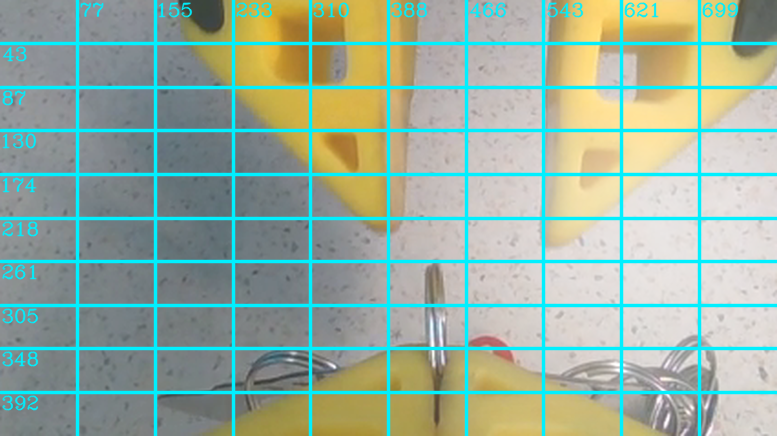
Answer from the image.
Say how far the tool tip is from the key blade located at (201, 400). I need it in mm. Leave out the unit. 246
